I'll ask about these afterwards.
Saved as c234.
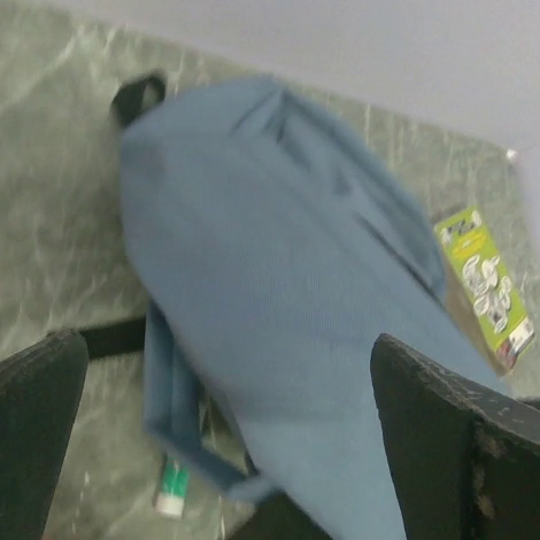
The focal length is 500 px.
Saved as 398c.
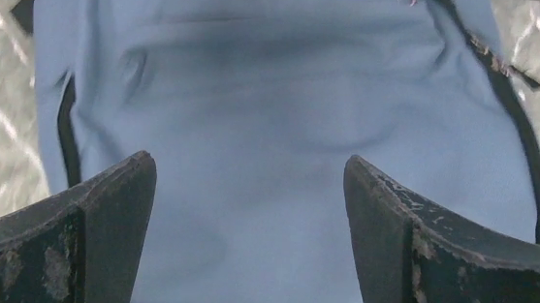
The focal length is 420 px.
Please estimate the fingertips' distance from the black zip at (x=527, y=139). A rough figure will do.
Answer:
196 millimetres
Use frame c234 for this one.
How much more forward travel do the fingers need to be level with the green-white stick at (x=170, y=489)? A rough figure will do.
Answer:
29 millimetres
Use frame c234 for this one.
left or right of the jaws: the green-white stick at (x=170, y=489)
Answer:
left
